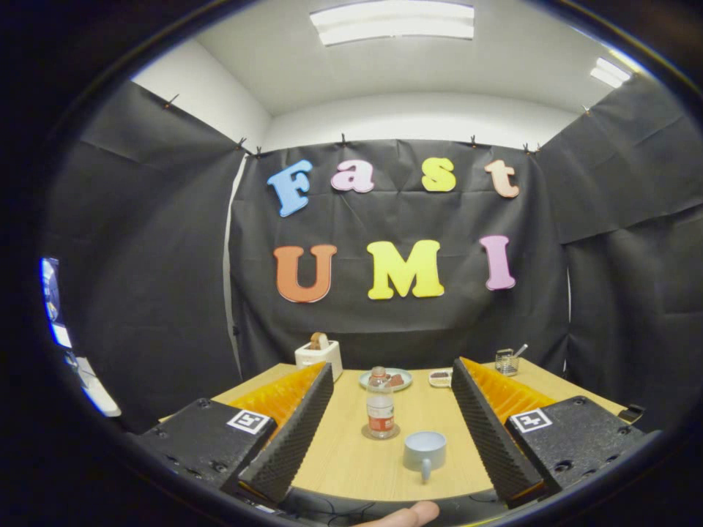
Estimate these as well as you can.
Input: how far away is the surface at x=288, y=231 from the camera in this shot
I need it in cm. Number only.
Output: 119
Input: Guess how far the bottle seen at x=379, y=402 is from the lens. I need it in cm. Number only.
Output: 42
Input: Checking: how far is the bottle seen at x=379, y=402 from the surface at x=507, y=255? I need it in cm. Number only.
Output: 101
Input: For this image, determine the depth of the surface at x=504, y=309. I need it in cm. Number only.
Output: 96
Input: Work out how far the surface at x=313, y=355 is from the surface at x=275, y=373. I need it in cm. Number only.
Output: 29
Input: Less than 50 centimeters between the lens and the surface at x=507, y=255? Answer yes or no.
Output: No.
Input: What's the camera's distance to the surface at x=307, y=192? I need it in cm. Number only.
Output: 123
